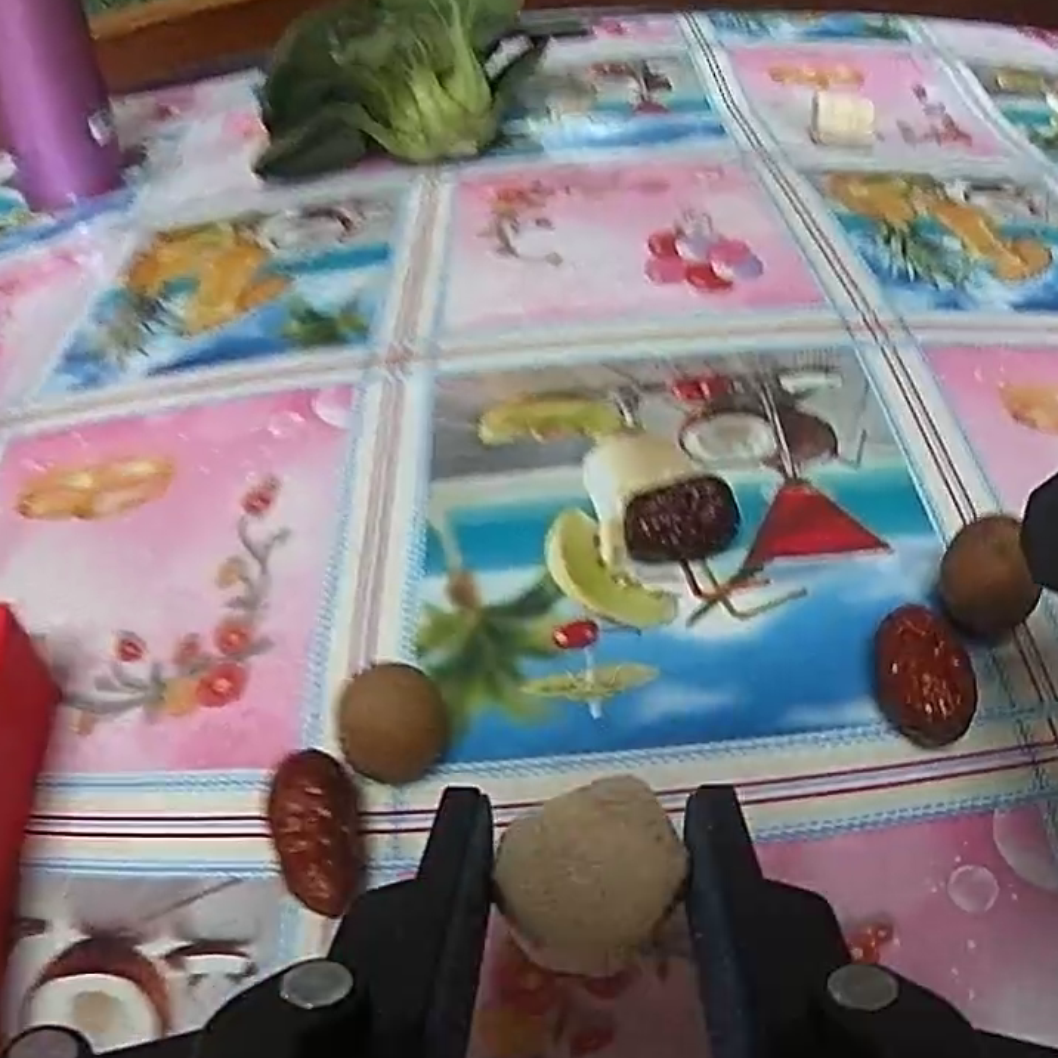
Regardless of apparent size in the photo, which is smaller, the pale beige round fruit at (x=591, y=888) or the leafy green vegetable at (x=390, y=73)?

the pale beige round fruit

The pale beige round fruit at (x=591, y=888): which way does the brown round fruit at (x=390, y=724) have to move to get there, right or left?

right

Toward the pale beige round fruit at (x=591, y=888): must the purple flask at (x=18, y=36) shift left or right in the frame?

right

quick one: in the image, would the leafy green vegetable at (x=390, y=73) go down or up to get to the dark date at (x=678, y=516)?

down

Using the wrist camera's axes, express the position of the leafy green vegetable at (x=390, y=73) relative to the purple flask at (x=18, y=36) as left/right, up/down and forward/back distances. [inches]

right 8.0 inches, down 2.4 inches, forward 0.2 inches

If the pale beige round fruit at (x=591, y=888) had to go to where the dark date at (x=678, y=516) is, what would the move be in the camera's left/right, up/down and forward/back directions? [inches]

right 0.8 inches, up 2.1 inches, forward 3.6 inches

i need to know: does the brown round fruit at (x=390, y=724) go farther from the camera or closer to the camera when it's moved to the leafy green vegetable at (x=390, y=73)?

farther

